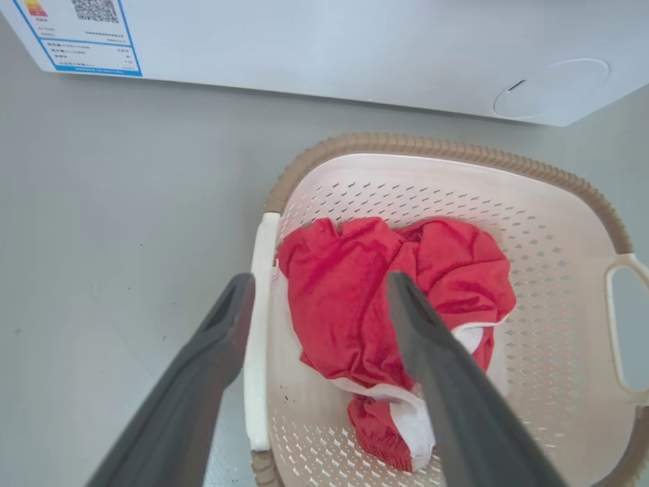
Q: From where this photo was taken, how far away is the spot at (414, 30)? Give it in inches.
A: Roughly 9.9 inches.
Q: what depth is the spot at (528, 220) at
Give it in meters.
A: The camera is 0.311 meters from the spot at (528, 220).
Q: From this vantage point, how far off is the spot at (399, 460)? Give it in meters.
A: 0.242 meters.
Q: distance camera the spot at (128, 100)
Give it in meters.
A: I'd estimate 0.324 meters.
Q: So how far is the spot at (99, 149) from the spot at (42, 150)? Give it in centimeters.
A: It's about 5.0 centimeters.
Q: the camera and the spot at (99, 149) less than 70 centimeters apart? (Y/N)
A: Y
